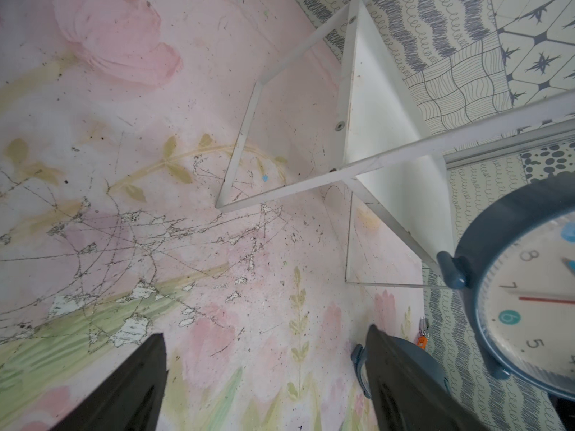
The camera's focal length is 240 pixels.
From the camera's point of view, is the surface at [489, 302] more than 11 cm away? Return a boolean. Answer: true
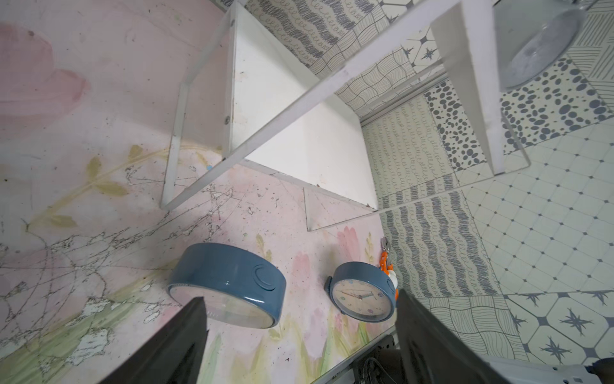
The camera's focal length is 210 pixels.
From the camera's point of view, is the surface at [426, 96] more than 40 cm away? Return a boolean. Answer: true
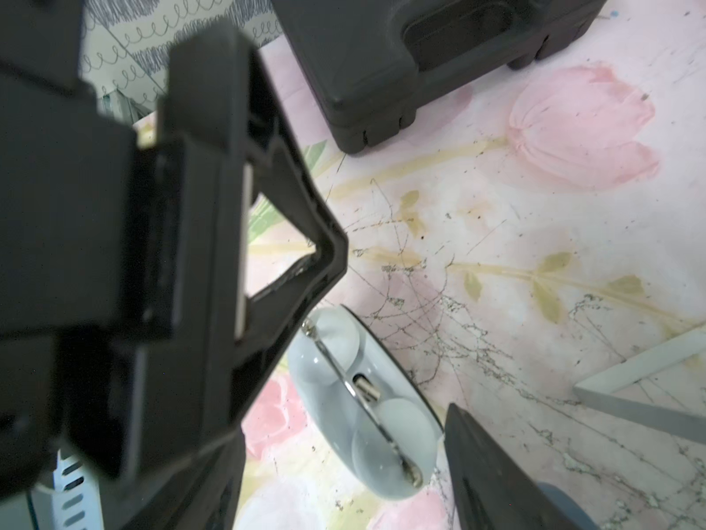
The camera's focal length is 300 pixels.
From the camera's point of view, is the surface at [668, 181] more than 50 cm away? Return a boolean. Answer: false
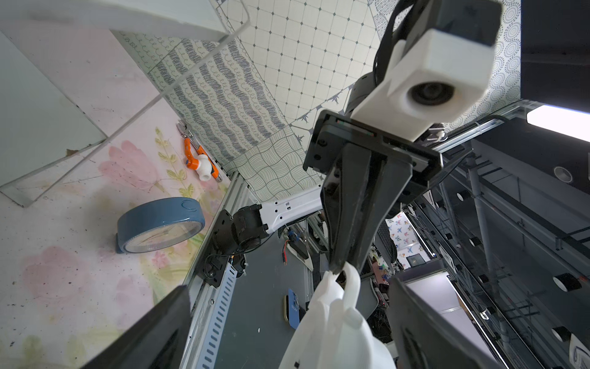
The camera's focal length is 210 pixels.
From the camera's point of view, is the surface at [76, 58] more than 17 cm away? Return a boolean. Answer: true
